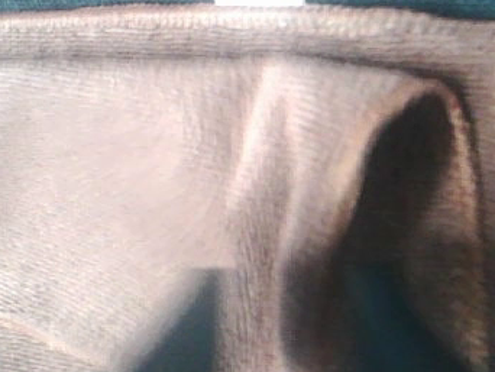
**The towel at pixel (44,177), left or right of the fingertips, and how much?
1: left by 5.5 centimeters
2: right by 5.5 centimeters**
1

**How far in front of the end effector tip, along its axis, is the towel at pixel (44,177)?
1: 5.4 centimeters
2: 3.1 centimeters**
1

